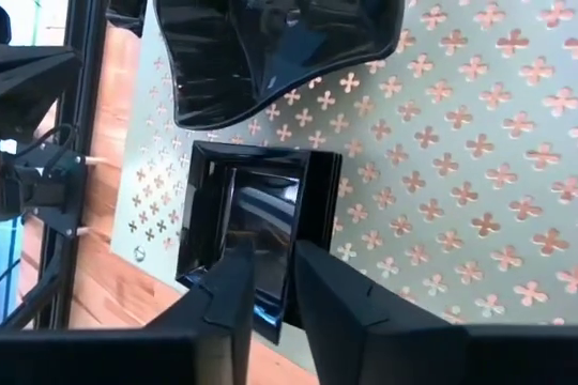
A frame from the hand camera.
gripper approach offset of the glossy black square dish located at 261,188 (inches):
1.2
